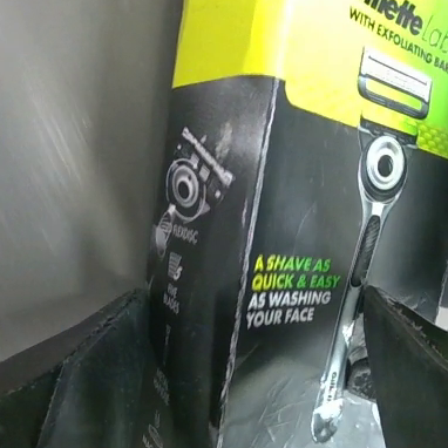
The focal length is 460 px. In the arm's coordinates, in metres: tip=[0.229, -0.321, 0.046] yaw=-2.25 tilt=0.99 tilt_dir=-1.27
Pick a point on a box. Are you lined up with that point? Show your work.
Box: pixel (331, 79)
Going straight down, the gripper lands at: (257, 300)
Offset right in the image ≈ 0.000 m
Offset up in the image ≈ 0.065 m
Image right, in the arm's axes = (cos(yaw), sin(yaw)) = (cos(-2.25), sin(-2.25)) = (-0.628, -0.778)
Image up, in the arm's axes = (-sin(yaw), cos(yaw)) = (0.778, -0.628)
Move = offset right × image right + offset up × image up = 0.000 × (-0.628, -0.778) + 0.065 × (0.778, -0.628) = (0.051, -0.041) m
New position = tip + move = (0.229, -0.321) + (0.051, -0.041) = (0.280, -0.362) m
Length of the move = √(0.051² + (-0.041)²) = 0.065 m
Lined up (within 0.02 m)? 0.065 ≥ 0.02, so no
